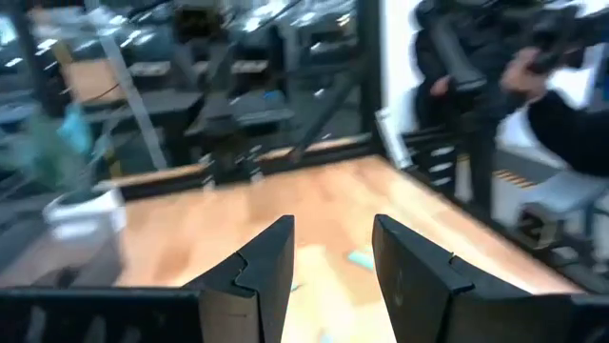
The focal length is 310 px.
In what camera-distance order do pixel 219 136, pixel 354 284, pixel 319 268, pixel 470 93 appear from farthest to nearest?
pixel 470 93, pixel 219 136, pixel 319 268, pixel 354 284

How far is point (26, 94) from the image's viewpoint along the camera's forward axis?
147.0 cm

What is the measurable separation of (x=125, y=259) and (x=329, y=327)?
0.337 metres

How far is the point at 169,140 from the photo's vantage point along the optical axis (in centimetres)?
100.5

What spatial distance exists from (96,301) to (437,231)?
0.475 metres

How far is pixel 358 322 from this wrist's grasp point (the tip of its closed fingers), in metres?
0.252

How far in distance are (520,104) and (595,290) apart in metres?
0.516

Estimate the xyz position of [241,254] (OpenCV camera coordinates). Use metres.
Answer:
(-0.015, 0.019, 0.072)

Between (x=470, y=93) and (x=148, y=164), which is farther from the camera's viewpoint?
(x=148, y=164)

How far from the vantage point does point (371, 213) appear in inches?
20.36

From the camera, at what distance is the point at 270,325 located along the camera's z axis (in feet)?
0.221

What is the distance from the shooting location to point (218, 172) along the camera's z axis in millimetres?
697

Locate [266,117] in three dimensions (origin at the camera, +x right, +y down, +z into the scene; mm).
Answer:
(-135, -190, 1030)

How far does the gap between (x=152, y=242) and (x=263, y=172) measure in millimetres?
290

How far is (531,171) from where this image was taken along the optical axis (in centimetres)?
237.0

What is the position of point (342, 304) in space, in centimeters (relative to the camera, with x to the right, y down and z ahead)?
(3.9, 14.5, 34.4)

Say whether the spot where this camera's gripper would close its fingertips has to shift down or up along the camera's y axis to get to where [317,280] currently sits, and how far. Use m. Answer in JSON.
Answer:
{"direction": "down", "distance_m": 0.113}

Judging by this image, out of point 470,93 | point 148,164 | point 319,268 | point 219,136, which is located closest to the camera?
point 319,268

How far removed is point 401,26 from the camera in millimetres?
732

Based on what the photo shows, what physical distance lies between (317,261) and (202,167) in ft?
1.609

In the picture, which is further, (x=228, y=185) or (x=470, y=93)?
(x=470, y=93)

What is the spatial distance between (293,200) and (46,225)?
15.12 inches

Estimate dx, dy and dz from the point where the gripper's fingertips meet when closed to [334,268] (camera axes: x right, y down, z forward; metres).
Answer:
(0.025, 0.103, 0.292)

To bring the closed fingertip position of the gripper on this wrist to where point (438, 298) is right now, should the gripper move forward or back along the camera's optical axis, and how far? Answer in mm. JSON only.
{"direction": "back", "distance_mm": 47}

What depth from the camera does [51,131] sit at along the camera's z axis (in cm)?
42.6

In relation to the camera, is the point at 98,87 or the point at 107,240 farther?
the point at 98,87

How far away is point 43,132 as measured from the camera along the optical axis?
0.419 metres
